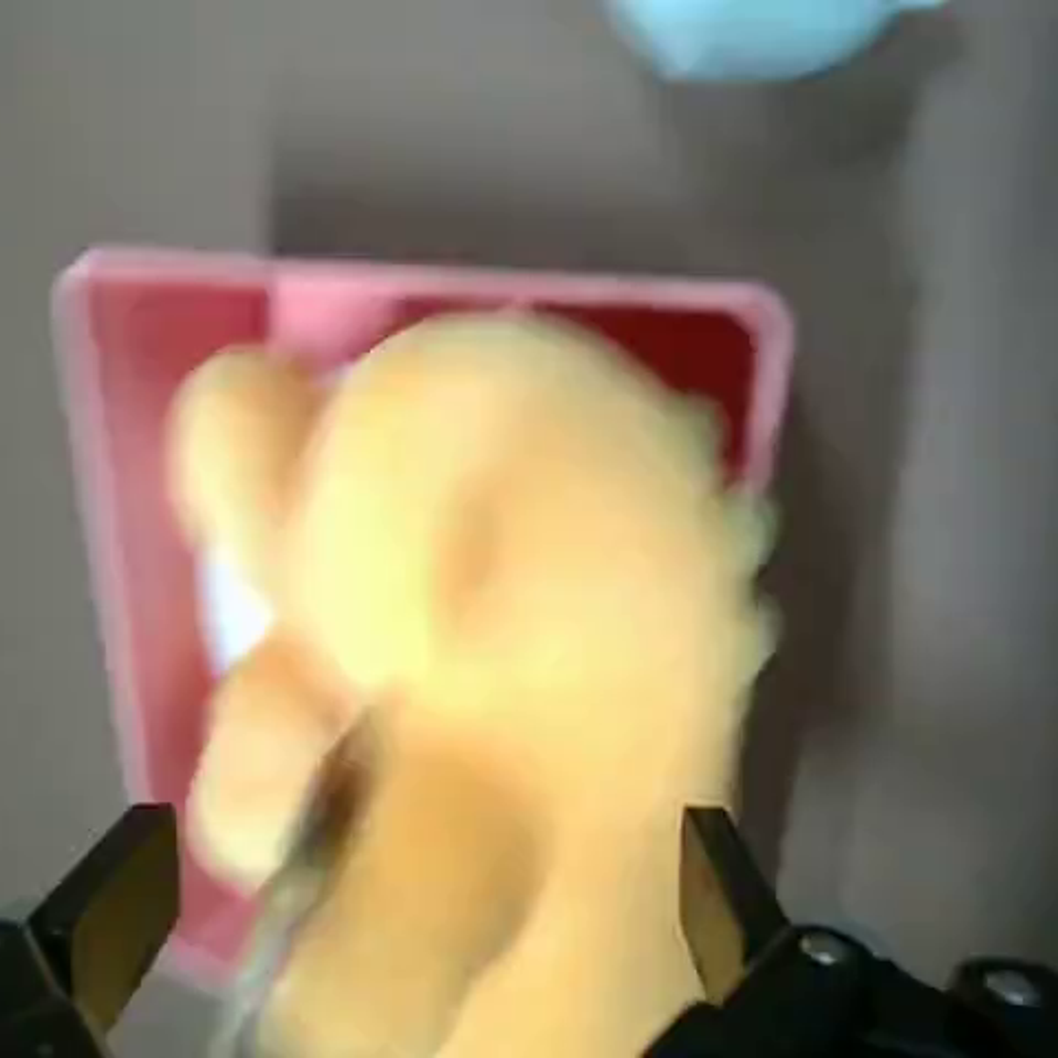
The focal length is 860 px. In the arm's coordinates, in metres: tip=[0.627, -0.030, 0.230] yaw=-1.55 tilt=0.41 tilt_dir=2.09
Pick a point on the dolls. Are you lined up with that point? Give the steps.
Dolls: pixel (499, 574)
Spot straight below the gripper: (529, 687)
Offset right in the image ~ -0.012 m
Offset up in the image ~ 0.023 m
Image right, in the arm's axes = (cos(yaw), sin(yaw)) = (cos(-1.55), sin(-1.55)) = (0.021, -1.000)
Image up, in the arm's axes = (-sin(yaw), cos(yaw)) = (1.000, 0.021)
Move = offset right * image right + offset up * image up = -0.012 * (0.021, -1.000) + 0.023 * (1.000, 0.021) = (0.023, 0.012) m
New position = tip + move = (0.627, -0.030) + (0.023, 0.012) = (0.650, -0.018) m
Distance to move = sqrt(0.023**2 + 0.012**2) = 0.026 m
Lined up (within 0.02 m)? 0.026 >= 0.02, so no
